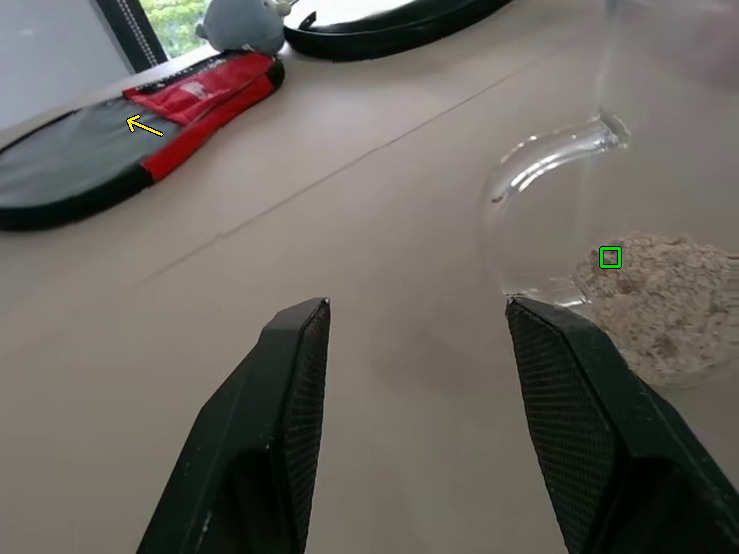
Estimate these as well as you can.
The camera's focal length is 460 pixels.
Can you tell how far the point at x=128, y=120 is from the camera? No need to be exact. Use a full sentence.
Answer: In this image, the depth of the point at x=128, y=120 is roughly 14 in.
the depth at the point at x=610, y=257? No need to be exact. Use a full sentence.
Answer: The scene depth at the point at x=610, y=257 is 6 in.
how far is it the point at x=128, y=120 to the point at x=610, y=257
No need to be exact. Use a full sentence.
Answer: The direct distance between the point at x=128, y=120 and the point at x=610, y=257 works out to 15 in.
